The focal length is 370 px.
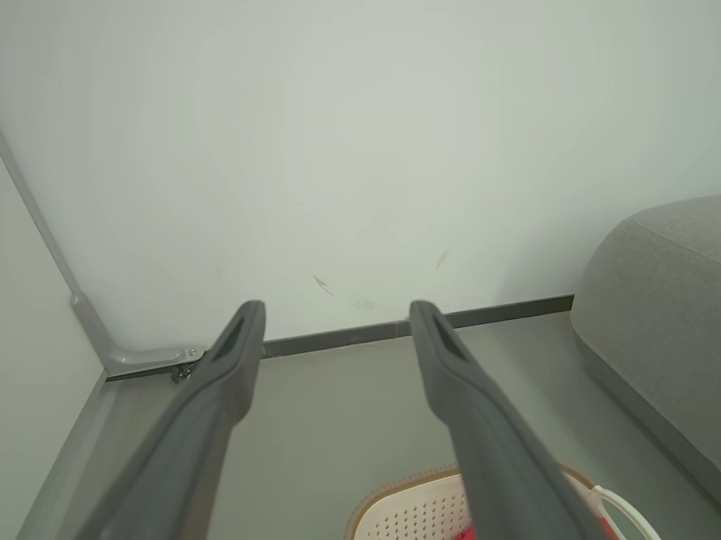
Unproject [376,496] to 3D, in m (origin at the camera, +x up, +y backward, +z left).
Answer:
(-0.267, -0.413, -0.019)

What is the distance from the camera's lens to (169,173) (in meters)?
0.67

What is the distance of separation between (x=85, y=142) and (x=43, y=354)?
1.254ft

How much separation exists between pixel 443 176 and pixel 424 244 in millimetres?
149

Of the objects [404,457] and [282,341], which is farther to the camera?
[282,341]

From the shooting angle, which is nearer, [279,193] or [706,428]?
[706,428]

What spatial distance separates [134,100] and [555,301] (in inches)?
39.96

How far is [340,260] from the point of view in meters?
0.80

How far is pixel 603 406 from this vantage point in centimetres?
69.8

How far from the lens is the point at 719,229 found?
0.50 metres

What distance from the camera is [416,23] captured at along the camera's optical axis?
61.7 cm

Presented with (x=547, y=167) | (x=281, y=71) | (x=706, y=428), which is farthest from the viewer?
(x=547, y=167)

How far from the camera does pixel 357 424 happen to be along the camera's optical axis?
0.70 meters

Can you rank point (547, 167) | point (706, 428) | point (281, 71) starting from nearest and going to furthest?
point (706, 428)
point (281, 71)
point (547, 167)

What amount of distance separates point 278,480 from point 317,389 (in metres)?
0.21

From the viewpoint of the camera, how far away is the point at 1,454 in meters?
0.46

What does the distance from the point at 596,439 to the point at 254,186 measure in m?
0.78

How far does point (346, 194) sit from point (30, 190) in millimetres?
594

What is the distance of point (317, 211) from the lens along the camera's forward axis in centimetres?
74.1

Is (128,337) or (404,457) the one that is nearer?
(404,457)

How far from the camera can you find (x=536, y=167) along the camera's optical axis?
0.76 metres

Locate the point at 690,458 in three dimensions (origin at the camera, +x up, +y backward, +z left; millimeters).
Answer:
(-271, -503, -474)

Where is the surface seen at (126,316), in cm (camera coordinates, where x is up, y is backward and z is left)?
(-10.2, -77.6, 51.8)
